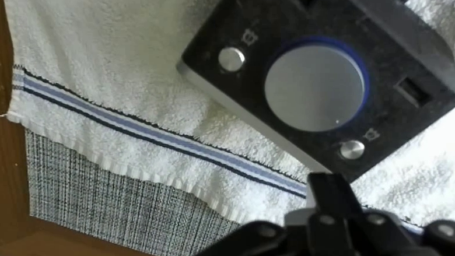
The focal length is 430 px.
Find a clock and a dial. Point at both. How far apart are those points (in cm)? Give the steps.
Clock: at (323, 56), depth ≈ 15.8 cm
Dial: at (316, 87), depth ≈ 16.6 cm
Difference in the image plane ≈ 1.0 cm
Depth difference = 16.6 - 15.8 = 0.8 cm
Distance = sqrt(difference in the image plane^2 + depth difference^2) = sqrt(1.0^2 + 0.8^2) = 1.3 cm
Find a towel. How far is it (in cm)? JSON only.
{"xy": [122, 38], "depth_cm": 24.2}
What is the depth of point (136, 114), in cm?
27.5
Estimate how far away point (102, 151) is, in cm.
29.4
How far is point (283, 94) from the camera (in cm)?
17.0
